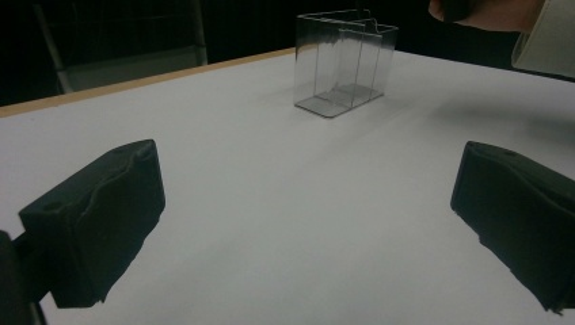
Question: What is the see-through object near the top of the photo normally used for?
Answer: It is normally used for holding and sorting small items.

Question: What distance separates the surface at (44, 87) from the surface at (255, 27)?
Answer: 129.4 cm.

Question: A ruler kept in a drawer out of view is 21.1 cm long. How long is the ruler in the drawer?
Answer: The ruler in the drawer is 21.1 cm long.

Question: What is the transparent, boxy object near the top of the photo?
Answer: A clear plastic organizer

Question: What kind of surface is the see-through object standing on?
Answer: It is standing on a smooth white tabletop.

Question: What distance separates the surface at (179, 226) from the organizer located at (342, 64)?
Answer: 23.0 cm.

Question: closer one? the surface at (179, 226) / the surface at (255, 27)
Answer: The surface at (179, 226).

